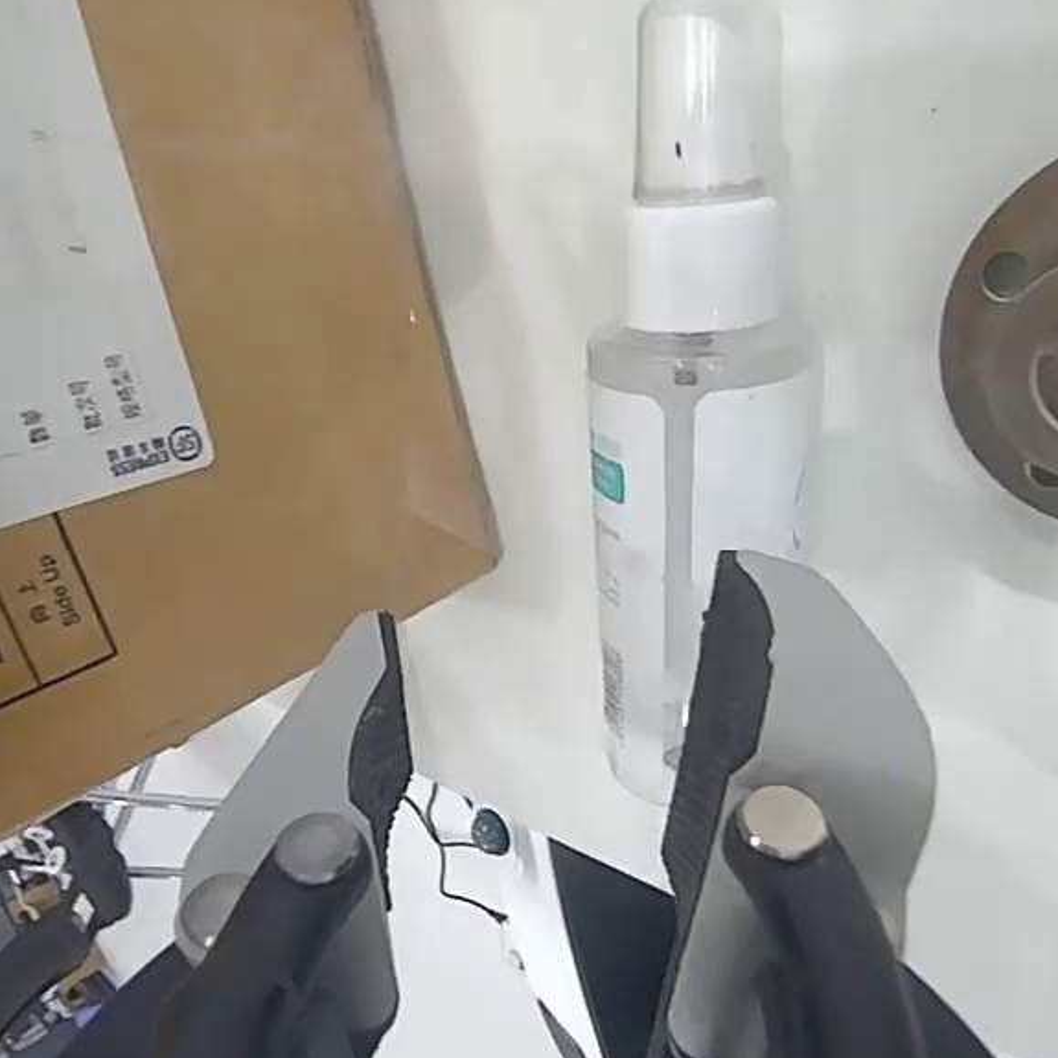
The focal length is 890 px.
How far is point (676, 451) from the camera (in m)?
0.148
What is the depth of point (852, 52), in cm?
13.2
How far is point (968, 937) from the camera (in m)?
0.189
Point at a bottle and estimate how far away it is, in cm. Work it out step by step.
Pixel: (705, 374)
Edges: (589, 396), (816, 396)
Apparent size = 816 − 589 = 227 px
Real size ≈ 3.9 cm
Distance from the camera = focal length × real size ÷ apparent size = 890 × 3.9 ÷ 227 = 15.3 cm
